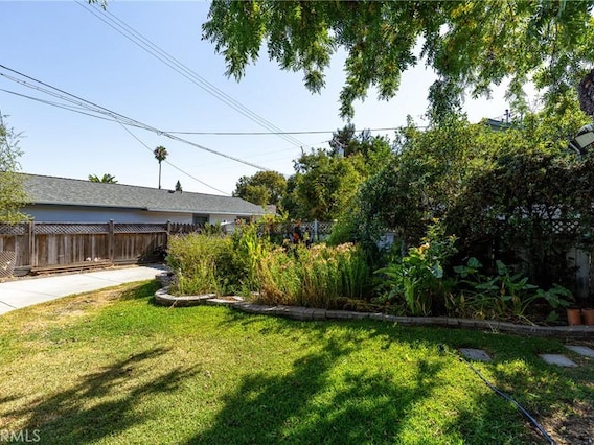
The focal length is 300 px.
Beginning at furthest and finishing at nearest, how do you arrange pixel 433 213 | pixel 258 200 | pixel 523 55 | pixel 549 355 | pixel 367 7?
pixel 258 200 → pixel 433 213 → pixel 523 55 → pixel 549 355 → pixel 367 7

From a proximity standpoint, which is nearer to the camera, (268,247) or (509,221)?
(509,221)

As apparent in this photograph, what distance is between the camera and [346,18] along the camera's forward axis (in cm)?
250

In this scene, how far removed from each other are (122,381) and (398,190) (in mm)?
4421

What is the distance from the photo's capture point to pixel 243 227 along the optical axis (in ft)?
20.6

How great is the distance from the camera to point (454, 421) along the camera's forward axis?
2019mm

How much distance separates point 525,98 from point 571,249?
2.30 metres

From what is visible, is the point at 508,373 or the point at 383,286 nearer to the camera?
the point at 508,373

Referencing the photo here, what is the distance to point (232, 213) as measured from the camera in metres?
20.2

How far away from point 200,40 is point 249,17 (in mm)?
944

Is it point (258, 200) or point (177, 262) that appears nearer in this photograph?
point (177, 262)

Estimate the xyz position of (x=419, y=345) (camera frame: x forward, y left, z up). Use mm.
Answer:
(3236, -1299, -1306)

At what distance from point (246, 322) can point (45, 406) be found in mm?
2209

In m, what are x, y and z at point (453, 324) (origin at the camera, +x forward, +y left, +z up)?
(3.82, -1.95, -1.28)

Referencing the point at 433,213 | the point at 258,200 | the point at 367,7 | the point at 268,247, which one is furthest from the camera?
the point at 258,200

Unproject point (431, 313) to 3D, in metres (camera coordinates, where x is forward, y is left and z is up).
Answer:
(4.06, -1.78, -1.22)

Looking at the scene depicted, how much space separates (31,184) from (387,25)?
15.3 meters

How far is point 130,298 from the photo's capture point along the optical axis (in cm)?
571

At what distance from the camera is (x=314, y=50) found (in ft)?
10.2

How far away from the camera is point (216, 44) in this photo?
282 cm

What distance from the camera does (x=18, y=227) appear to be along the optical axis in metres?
8.04

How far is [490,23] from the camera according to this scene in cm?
307

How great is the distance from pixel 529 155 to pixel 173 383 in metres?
5.18
